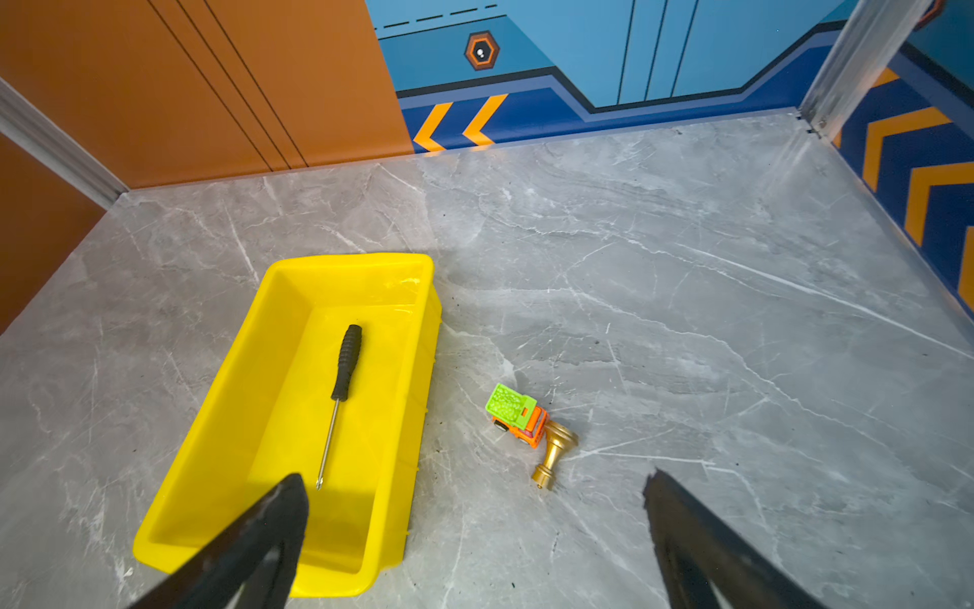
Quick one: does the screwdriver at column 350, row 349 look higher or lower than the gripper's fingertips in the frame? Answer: higher
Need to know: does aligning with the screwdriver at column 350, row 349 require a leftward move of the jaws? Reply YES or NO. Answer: YES
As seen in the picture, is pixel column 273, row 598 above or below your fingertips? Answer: below
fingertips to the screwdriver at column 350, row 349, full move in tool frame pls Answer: left 13.5 cm, down 11.3 cm, forward 23.1 cm
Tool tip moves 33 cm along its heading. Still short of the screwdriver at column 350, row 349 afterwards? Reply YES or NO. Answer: NO
